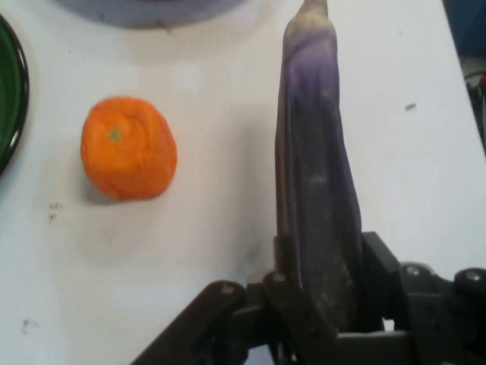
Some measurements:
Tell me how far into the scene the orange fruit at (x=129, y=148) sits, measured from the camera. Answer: About 279 mm
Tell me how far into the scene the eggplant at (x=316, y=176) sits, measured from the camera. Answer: About 175 mm
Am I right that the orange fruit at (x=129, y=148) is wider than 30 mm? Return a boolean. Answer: True
